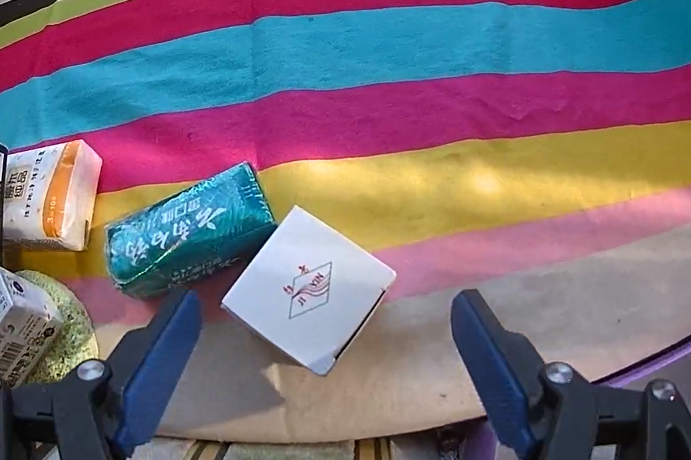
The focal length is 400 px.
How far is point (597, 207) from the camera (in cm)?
16.4
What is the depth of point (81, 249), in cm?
16.4
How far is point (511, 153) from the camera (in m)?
0.18
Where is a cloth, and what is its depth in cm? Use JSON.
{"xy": [466, 18], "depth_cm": 22.4}
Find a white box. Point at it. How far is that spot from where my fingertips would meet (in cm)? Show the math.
Where the fingertips would meet: pixel (330, 294), depth: about 12.9 cm
White box: pixel (312, 288), depth: about 11.6 cm
Ahead = object depth - fingertip depth = 11.6 - 12.9 = -1.3 cm
Right of the fingertips: about -0.5 cm
Down from the fingertips: about -0.5 cm
Straight-line distance = sqrt(ahead^2 + right^2 + down^2) = sqrt((-1.3)^2 + (-0.5)^2 + (-0.5)^2) = 1.5 cm
